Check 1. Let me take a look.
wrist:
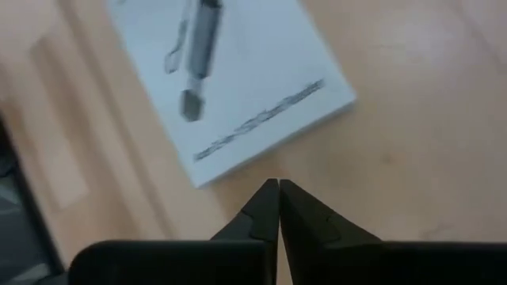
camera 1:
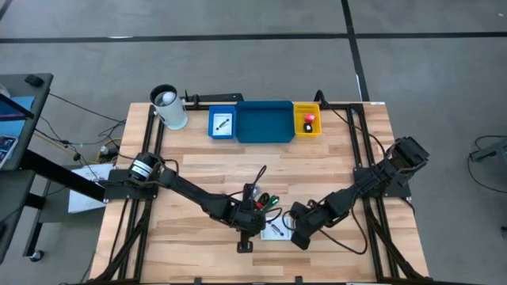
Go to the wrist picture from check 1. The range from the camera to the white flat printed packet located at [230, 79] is 5.0 inches.
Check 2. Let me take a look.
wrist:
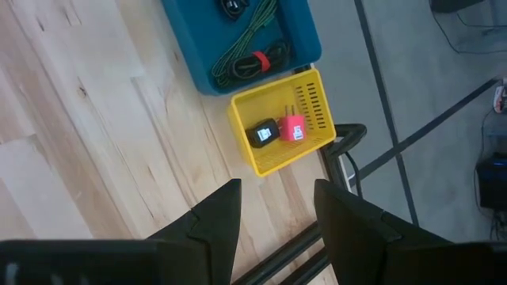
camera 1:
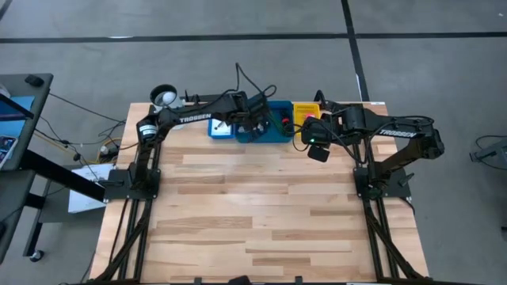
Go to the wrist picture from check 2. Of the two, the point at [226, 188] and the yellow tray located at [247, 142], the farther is the yellow tray located at [247, 142].
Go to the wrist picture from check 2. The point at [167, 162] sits 13.3 inches from the camera.
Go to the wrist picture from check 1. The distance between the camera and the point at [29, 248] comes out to 7.7 inches.
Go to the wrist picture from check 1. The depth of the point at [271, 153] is 4.9 inches.
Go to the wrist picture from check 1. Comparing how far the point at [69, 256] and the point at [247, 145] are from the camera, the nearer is the point at [247, 145].
